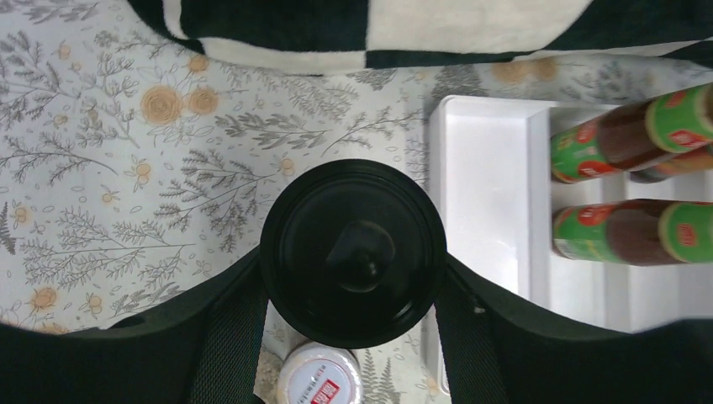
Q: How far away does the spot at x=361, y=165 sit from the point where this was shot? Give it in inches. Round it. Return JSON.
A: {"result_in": 5}
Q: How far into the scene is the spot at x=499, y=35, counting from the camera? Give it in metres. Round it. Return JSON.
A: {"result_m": 0.28}
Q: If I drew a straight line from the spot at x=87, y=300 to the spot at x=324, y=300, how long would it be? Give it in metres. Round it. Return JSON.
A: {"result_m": 0.33}
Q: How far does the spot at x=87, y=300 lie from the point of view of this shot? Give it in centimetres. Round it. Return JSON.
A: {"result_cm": 33}
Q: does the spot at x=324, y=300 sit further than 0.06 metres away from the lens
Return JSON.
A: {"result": true}
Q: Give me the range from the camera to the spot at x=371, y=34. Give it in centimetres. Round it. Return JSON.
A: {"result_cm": 28}
